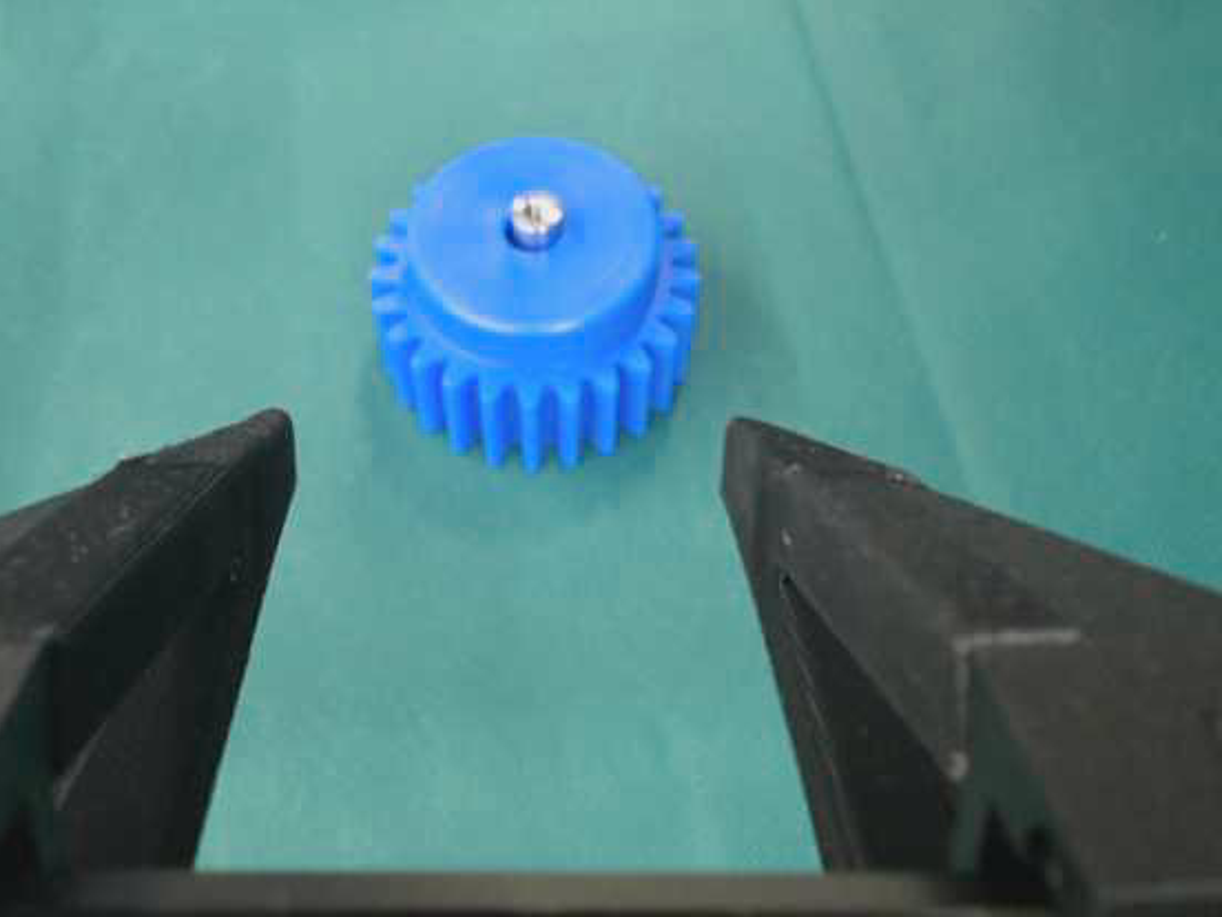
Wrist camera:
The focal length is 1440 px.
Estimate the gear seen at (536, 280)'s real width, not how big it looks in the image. approx. 7.6 cm
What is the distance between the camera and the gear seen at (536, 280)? approx. 32.4 cm
